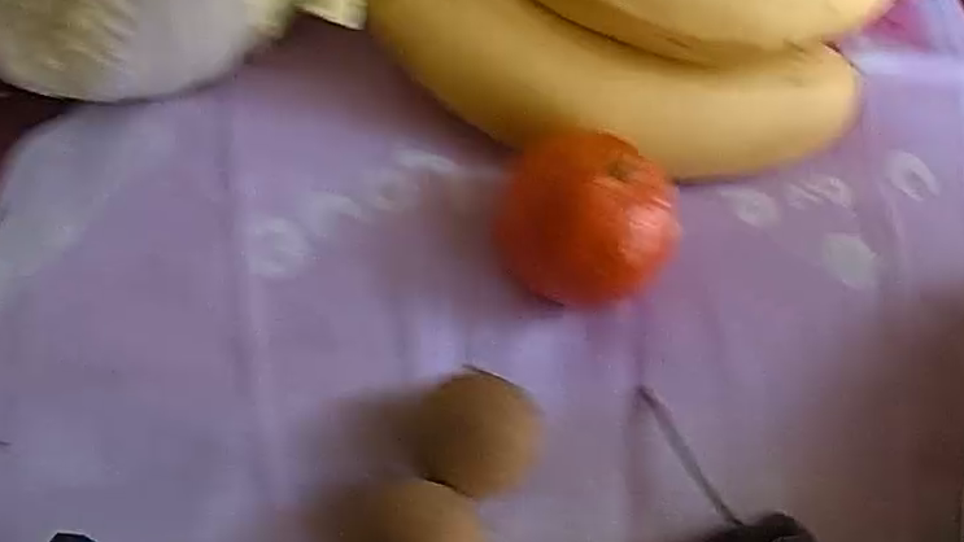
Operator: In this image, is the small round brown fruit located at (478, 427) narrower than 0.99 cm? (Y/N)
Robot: N
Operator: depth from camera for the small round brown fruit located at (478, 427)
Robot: Around 14.6 cm
